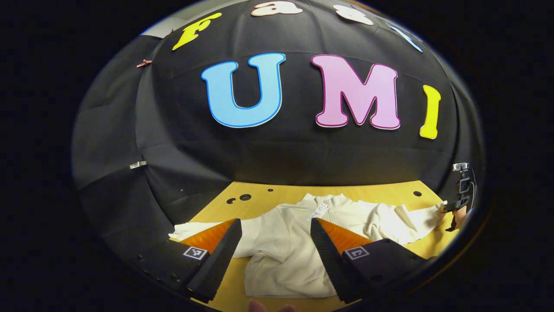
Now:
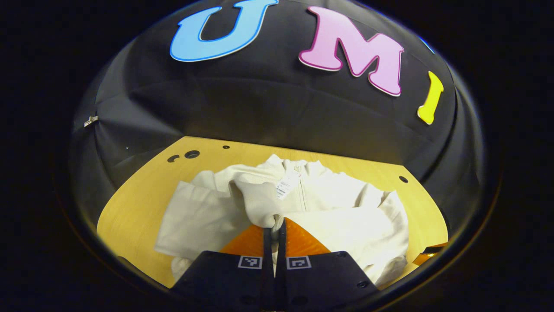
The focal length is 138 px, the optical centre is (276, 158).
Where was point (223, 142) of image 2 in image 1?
[267, 186]
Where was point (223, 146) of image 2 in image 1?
[268, 189]
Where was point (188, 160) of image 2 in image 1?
[244, 202]
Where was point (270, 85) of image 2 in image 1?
[299, 144]
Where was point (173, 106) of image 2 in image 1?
[222, 159]
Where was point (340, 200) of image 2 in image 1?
[357, 220]
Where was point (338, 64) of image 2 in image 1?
[345, 119]
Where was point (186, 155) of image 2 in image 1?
[240, 198]
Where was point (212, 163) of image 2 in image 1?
[263, 203]
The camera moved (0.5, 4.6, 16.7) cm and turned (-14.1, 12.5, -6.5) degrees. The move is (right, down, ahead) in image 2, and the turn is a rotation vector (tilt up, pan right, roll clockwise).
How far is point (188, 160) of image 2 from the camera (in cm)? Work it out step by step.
In image 1: (244, 202)
Lens distortion: too large to triangulate
Estimated depth ~ 39.8 cm
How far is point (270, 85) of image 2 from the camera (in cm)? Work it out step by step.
In image 1: (299, 144)
Lens distortion: too large to triangulate
Estimated depth ~ 33.4 cm
